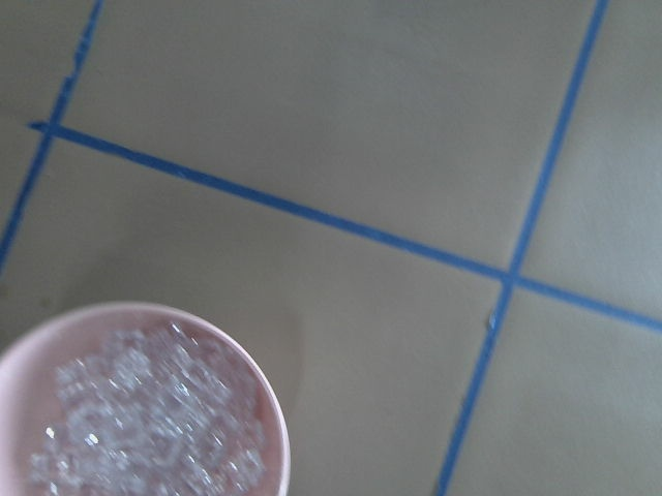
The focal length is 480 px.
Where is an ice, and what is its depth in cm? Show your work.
Location: (159, 423)
Opposite edges: (63, 409), (254, 409)
Span in the image = 254 − 63 = 191 px
Real span ≈ 14.0 cm
Distance from the camera = focal length × real span / span in the image = 480 × 14.0 / 191 = 35.2 cm
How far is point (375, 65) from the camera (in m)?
0.406
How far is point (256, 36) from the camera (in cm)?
40.2
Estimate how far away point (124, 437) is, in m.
0.340
